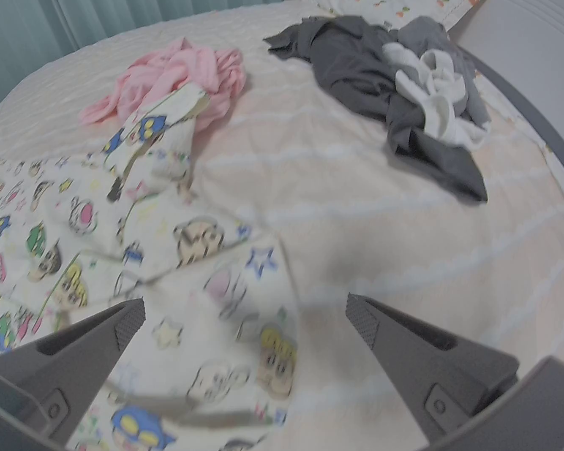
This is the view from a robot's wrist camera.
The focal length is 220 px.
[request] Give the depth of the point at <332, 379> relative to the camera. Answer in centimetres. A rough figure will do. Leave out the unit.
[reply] 14
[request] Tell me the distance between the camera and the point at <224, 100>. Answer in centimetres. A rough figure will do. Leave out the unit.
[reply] 25
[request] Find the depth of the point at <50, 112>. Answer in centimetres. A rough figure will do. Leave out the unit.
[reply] 30
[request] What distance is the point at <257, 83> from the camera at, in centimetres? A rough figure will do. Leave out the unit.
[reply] 32
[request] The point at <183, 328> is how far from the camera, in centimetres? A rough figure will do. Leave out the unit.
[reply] 15
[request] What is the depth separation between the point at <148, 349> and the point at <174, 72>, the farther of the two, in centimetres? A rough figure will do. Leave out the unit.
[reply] 8
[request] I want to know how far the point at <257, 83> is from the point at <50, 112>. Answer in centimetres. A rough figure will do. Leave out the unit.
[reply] 53
